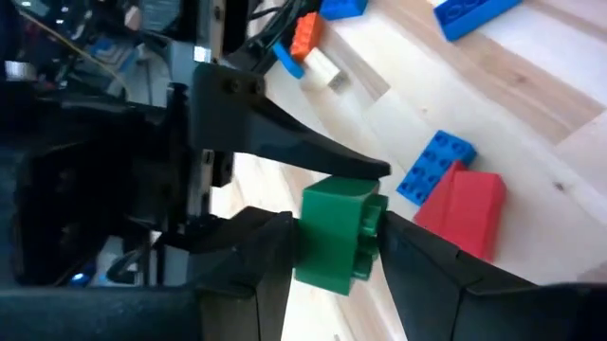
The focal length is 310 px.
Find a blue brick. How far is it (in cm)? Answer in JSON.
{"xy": [296, 70], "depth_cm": 42.3}
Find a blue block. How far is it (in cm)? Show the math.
Position in the image: (448, 148)
Opposite edges: (414, 202), (460, 138)
Size in the image = √((460 − 414)² + (202 − 138)²) = 79 px
True size ≈ 6.2 cm
Depth = focal length × true size / size in the image = 310 × 6.2 / 79 = 24.3 cm
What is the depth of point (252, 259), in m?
0.070
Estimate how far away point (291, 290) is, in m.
0.327
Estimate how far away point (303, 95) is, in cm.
42.4
